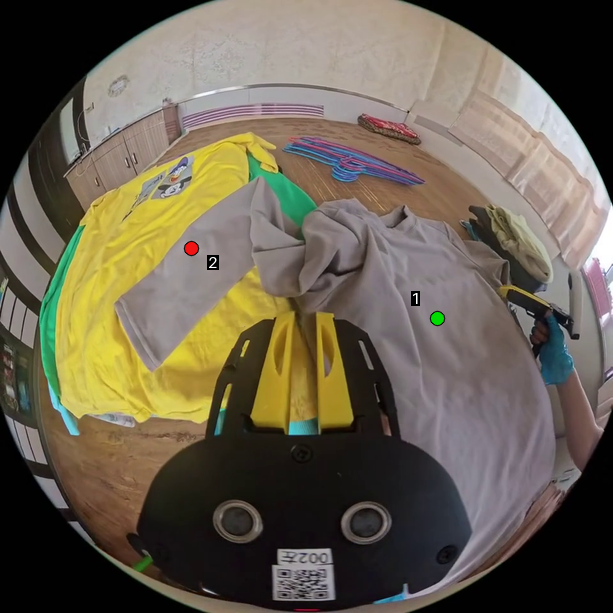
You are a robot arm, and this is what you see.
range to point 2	20.2 cm.
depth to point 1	22.8 cm.
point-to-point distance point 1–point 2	36.2 cm.
